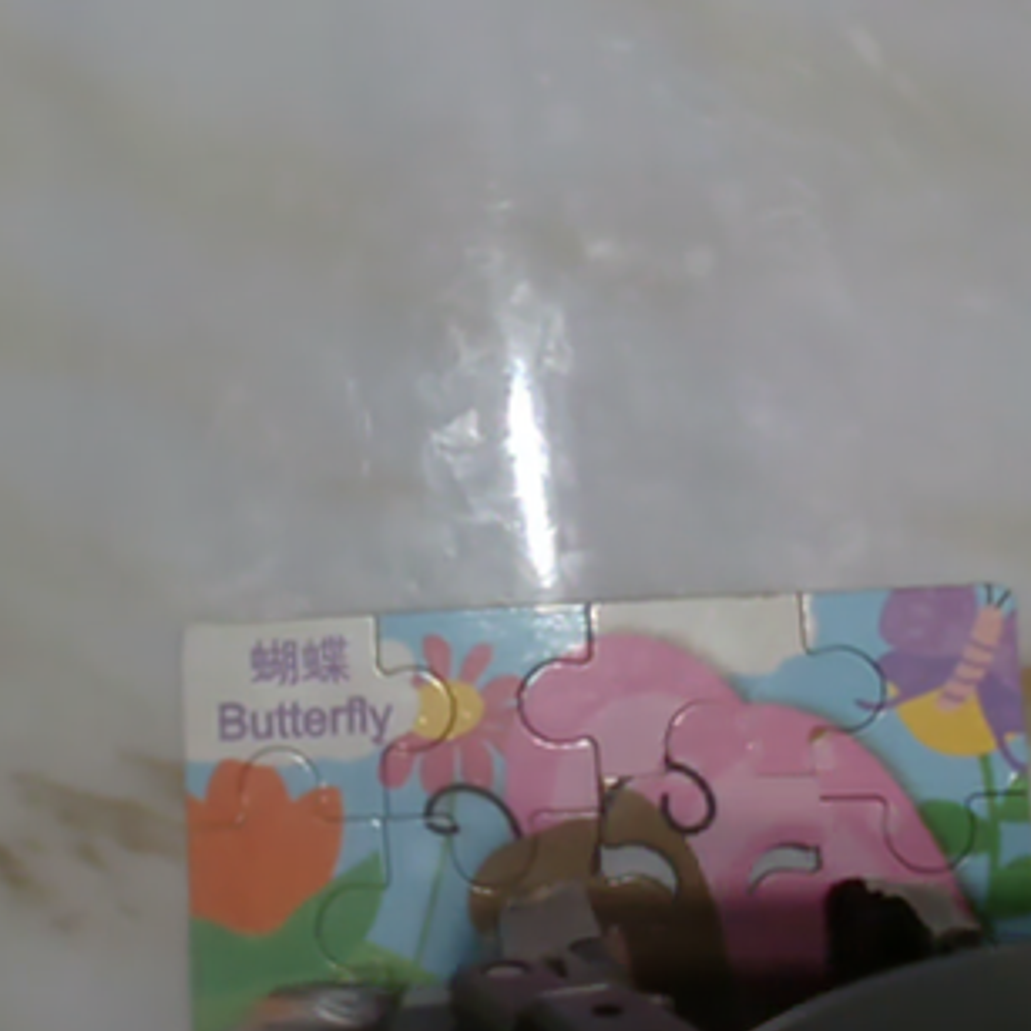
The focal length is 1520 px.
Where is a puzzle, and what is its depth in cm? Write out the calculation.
Position in the image: (710, 757)
Edge pixels: (188, 833), (1025, 771)
Size in the image = √((1025 - 188)² + (833 - 771)²) = 839 px
True size ≈ 12.0 cm
Depth = focal length · true size / size in the image = 1520 · 12.0 / 839 = 21.7 cm
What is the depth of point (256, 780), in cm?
22.2
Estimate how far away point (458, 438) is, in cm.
22.6
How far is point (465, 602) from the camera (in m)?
0.22
